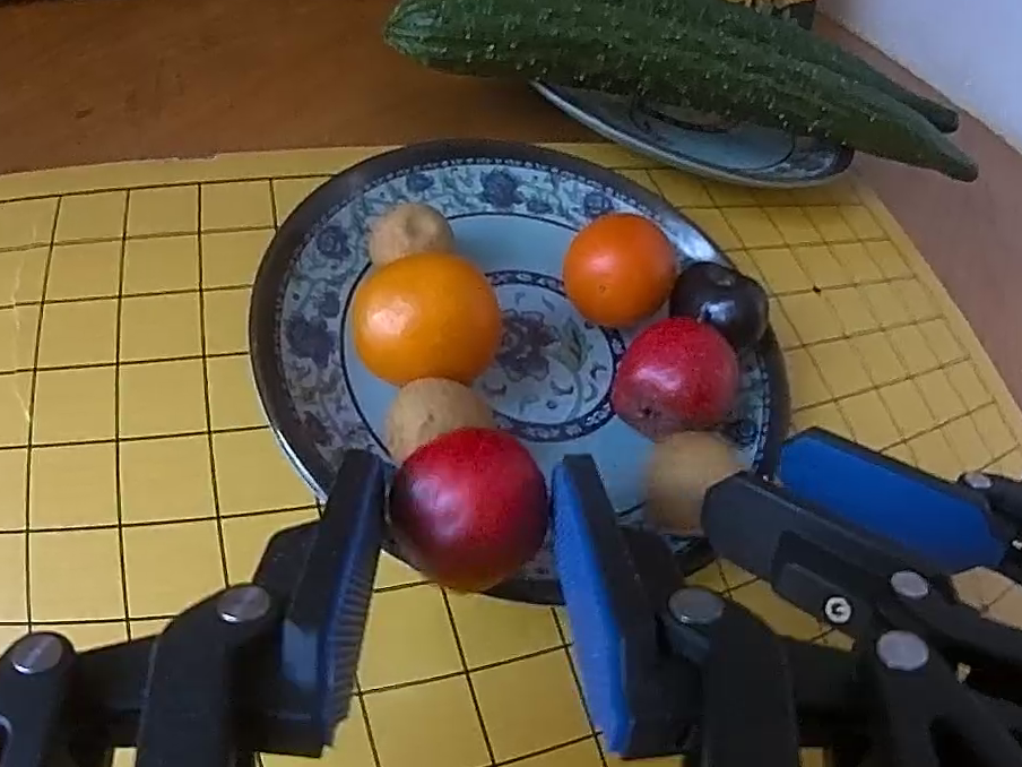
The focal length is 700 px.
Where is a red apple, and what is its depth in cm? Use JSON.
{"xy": [469, 499], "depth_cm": 11.0}
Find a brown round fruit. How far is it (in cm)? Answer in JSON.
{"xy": [432, 407], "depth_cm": 14.6}
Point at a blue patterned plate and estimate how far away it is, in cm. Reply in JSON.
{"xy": [595, 111], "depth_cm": 26.4}
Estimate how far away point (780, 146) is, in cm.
29.1
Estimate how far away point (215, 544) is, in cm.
14.2
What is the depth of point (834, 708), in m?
0.063
